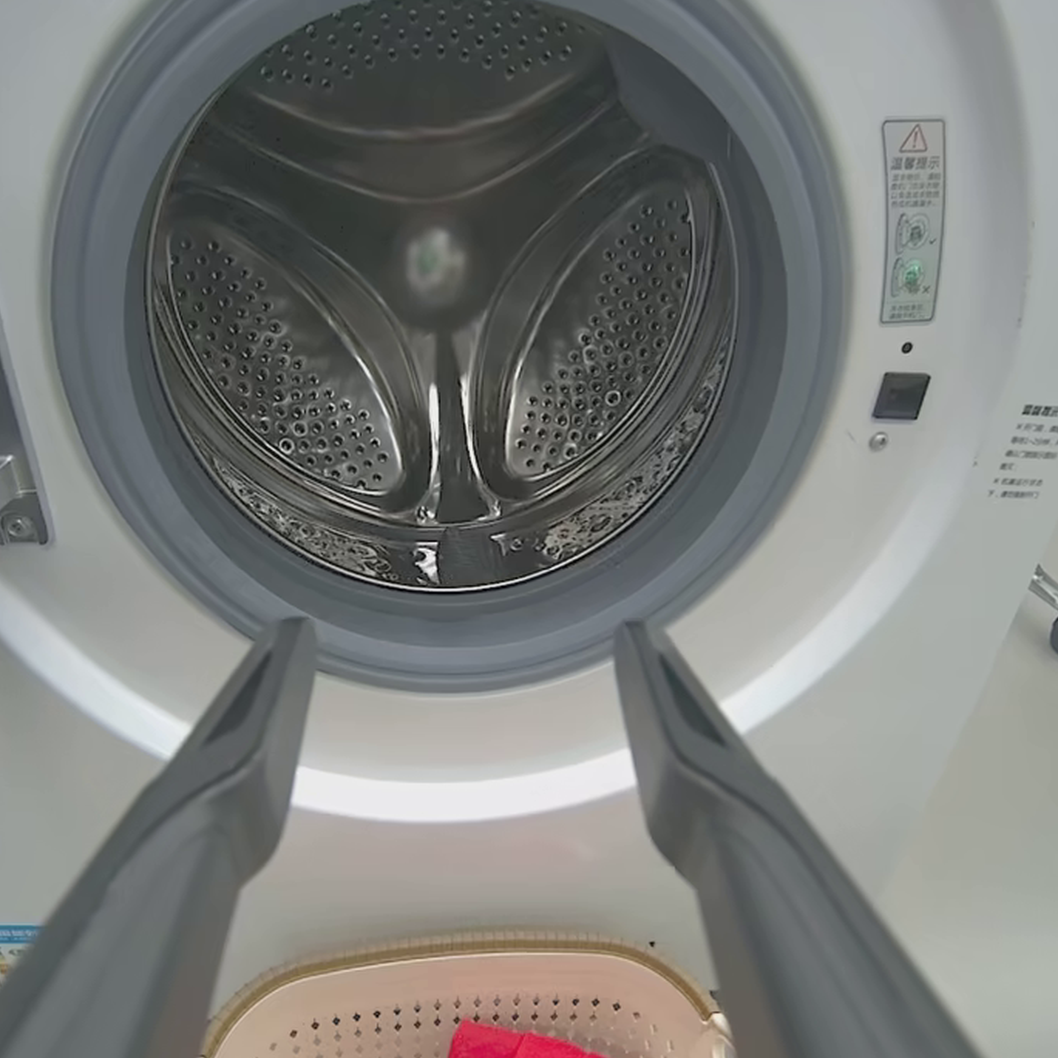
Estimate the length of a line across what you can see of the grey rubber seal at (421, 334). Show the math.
Actual span: about 28.8 cm
Edges: (53, 334), (842, 334)
Apparent span = 842 - 53 = 789 px
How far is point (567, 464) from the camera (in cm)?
36.7
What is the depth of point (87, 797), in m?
0.34
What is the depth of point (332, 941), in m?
0.41
